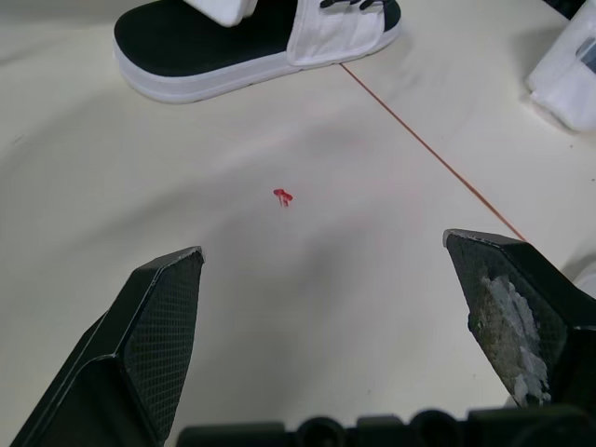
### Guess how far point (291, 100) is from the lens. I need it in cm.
Roughly 27.0 centimeters.

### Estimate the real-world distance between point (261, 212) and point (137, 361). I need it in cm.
Close to 16.1 centimeters.

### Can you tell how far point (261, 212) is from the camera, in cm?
Looks like 22.1 centimeters.

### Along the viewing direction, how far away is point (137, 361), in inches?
Around 2.5 inches.

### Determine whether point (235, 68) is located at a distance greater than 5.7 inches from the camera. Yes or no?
Yes.

